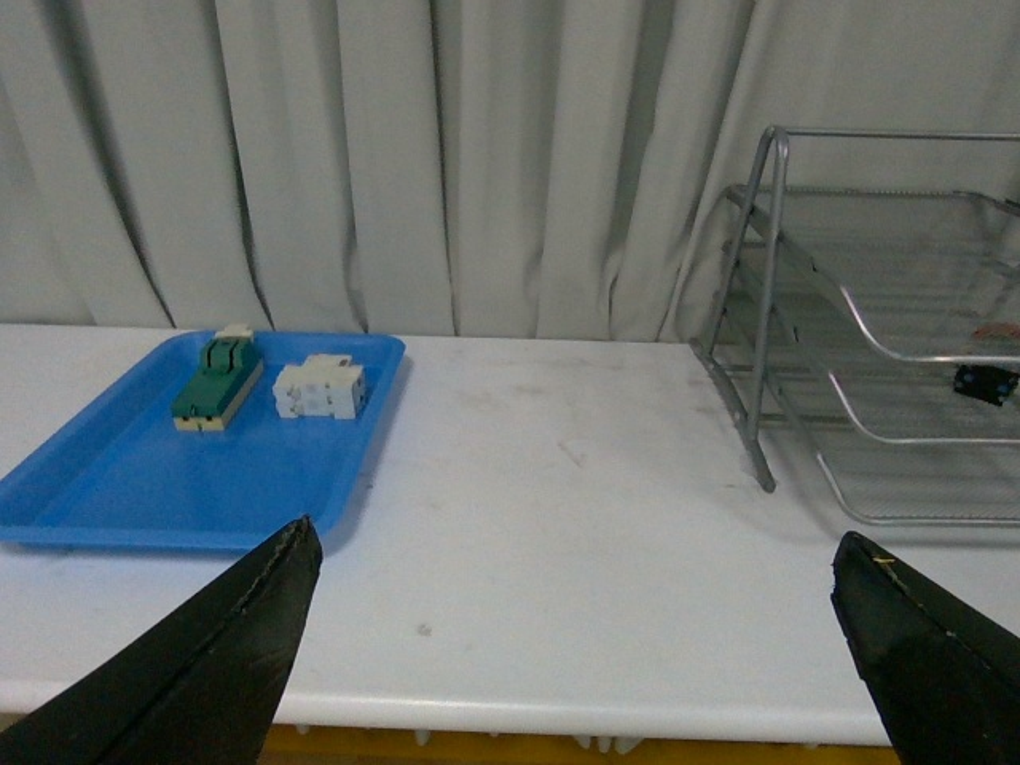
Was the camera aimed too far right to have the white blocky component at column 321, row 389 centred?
Yes

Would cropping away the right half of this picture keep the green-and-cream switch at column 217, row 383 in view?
Yes

